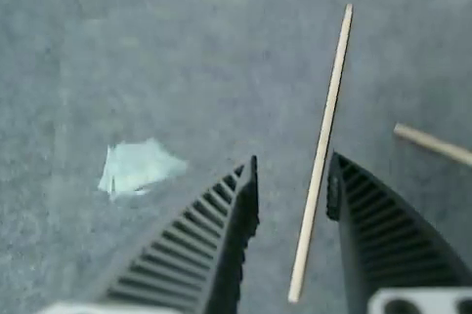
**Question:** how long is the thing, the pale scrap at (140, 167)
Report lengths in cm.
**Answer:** approx. 5.4 cm

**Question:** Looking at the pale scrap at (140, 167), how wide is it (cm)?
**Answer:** approx. 3.6 cm

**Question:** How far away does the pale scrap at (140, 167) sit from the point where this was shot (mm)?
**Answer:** approx. 288 mm

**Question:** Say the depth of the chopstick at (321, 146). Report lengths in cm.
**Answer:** approx. 27.1 cm

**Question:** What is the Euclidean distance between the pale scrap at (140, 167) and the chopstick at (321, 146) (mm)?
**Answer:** approx. 119 mm

